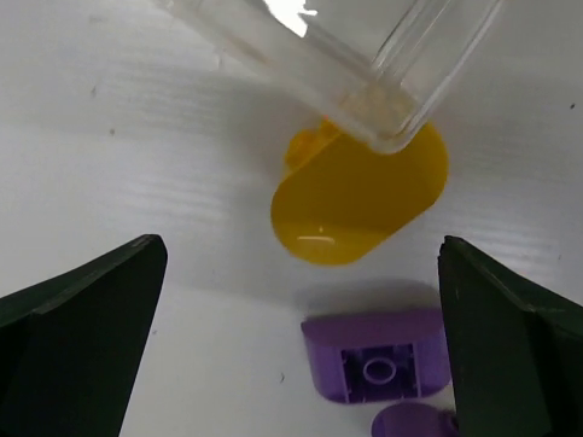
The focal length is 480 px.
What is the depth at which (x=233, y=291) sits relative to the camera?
0.211 meters

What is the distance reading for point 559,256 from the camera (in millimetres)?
188

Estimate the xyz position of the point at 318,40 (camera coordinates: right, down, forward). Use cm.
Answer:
(0.9, -6.3, 16.4)

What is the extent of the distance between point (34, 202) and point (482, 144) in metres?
0.183

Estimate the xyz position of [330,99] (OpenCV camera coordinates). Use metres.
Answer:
(0.014, -0.044, 0.172)

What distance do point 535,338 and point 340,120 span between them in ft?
0.380

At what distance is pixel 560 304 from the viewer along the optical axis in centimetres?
8.9

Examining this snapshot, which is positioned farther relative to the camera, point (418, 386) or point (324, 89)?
point (418, 386)

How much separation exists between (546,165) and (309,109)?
0.092 metres

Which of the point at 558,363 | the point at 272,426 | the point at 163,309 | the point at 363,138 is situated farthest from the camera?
the point at 272,426

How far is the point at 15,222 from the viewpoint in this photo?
0.683ft

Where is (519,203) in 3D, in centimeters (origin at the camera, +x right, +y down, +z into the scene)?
(8.9, -0.6, 18.1)

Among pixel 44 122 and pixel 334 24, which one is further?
pixel 44 122

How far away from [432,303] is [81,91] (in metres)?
0.166

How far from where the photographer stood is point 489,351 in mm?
97

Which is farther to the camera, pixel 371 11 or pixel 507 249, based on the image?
pixel 507 249

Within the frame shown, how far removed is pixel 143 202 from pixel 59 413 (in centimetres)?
11.2

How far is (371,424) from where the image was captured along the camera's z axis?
236 mm

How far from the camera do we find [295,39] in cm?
16.5

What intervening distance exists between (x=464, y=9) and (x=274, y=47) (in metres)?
0.066

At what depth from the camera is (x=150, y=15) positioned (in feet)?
0.545

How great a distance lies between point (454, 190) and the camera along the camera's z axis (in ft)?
0.595

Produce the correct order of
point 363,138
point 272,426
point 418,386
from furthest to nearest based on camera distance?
point 272,426 → point 418,386 → point 363,138
